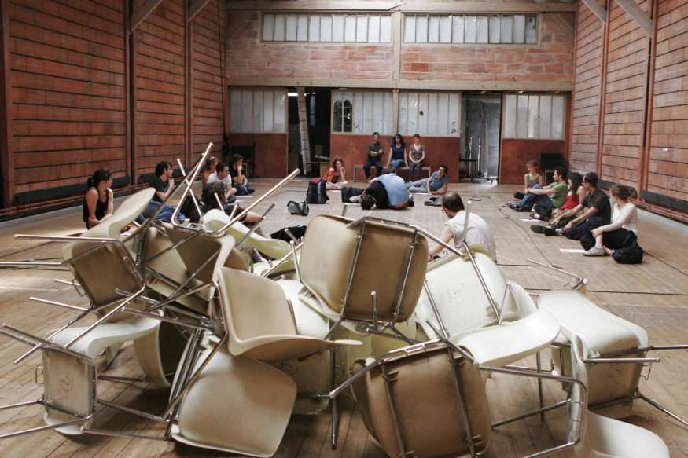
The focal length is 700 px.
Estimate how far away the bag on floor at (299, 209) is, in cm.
1055.5
